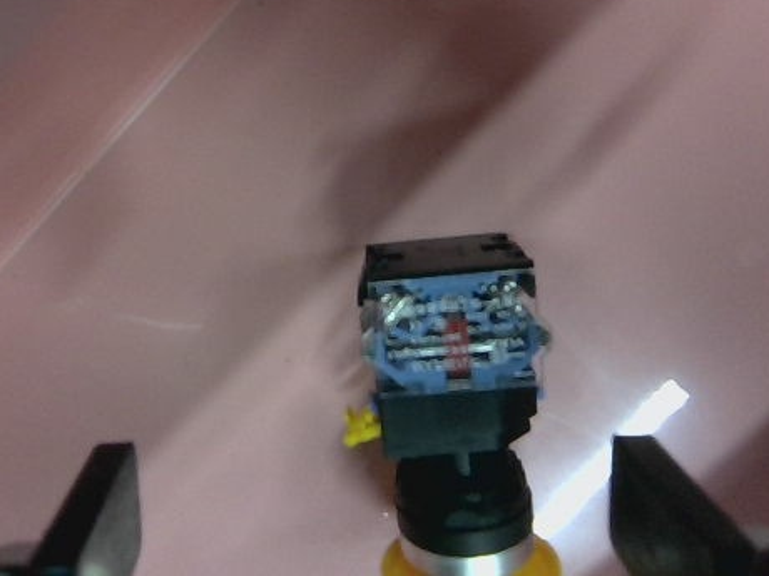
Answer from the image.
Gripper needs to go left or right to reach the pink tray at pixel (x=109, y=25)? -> To grasp the pink tray at pixel (x=109, y=25), the jaws have to slide left.
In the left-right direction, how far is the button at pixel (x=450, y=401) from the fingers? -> The TCP must translate sideways to align with the button at pixel (x=450, y=401), by 1.6 centimeters to the right.
